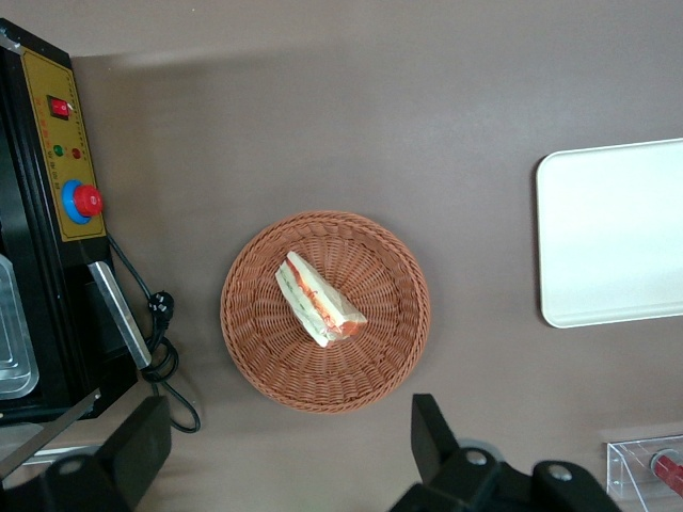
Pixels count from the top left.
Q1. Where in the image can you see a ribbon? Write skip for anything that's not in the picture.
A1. skip

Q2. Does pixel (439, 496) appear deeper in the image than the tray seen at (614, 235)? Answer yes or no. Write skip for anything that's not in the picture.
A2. no

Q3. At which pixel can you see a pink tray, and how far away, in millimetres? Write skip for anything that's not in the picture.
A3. skip

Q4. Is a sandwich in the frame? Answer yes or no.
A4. yes

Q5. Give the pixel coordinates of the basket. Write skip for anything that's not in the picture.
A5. (256, 352)

